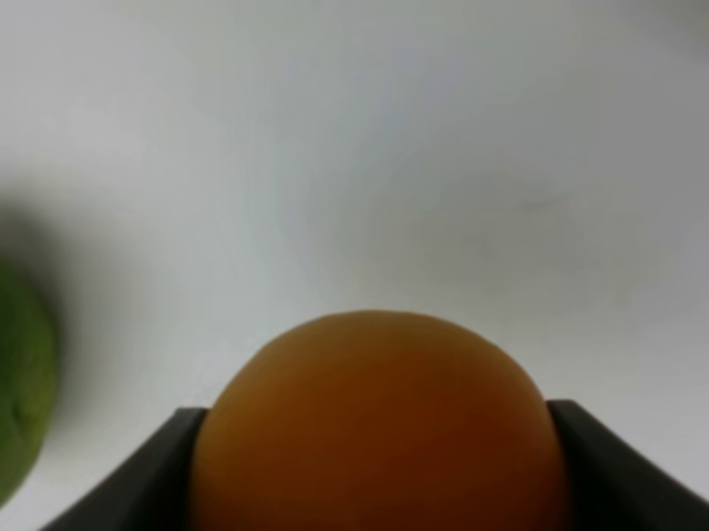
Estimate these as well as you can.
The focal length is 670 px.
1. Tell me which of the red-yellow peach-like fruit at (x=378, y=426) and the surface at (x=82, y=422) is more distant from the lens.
The surface at (x=82, y=422).
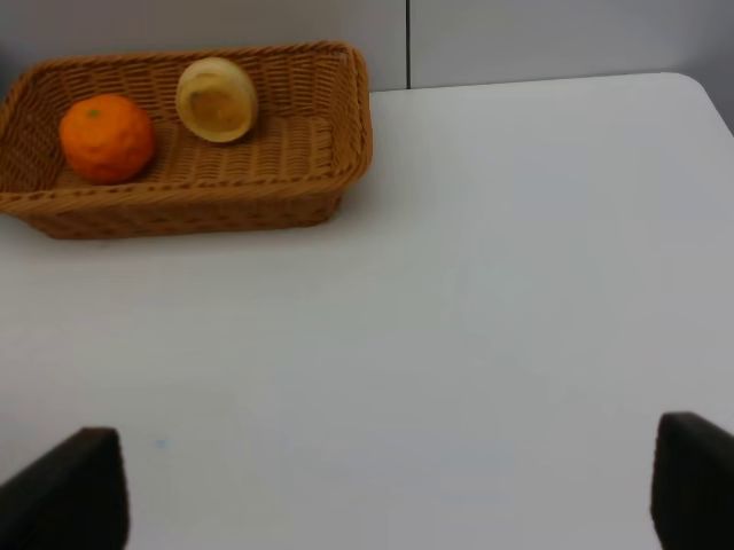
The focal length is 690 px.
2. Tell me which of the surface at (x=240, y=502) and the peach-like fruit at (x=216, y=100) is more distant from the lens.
The peach-like fruit at (x=216, y=100).
